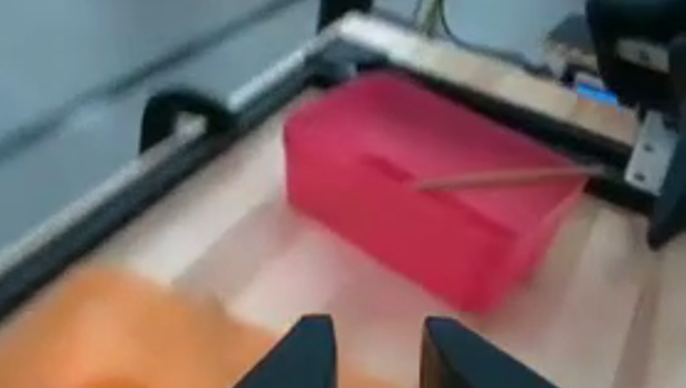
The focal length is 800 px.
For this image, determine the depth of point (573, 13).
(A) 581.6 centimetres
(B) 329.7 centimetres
(B)
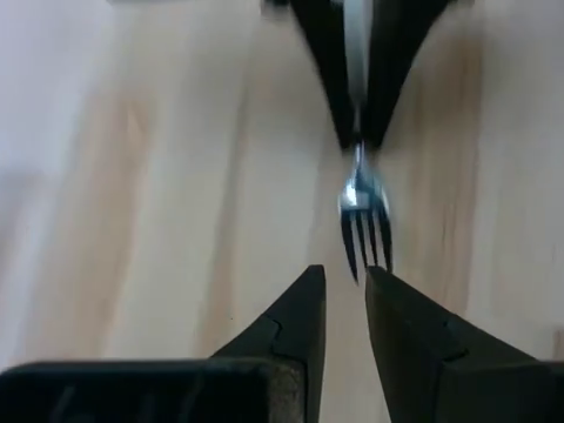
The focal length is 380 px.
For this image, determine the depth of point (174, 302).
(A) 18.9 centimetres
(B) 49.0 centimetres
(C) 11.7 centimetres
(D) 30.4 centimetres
(A)
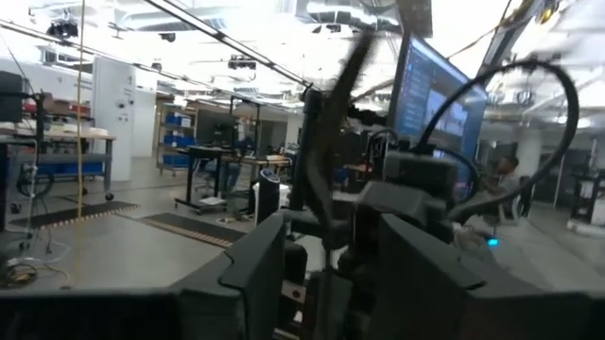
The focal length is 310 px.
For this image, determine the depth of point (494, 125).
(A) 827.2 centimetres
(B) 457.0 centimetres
(B)
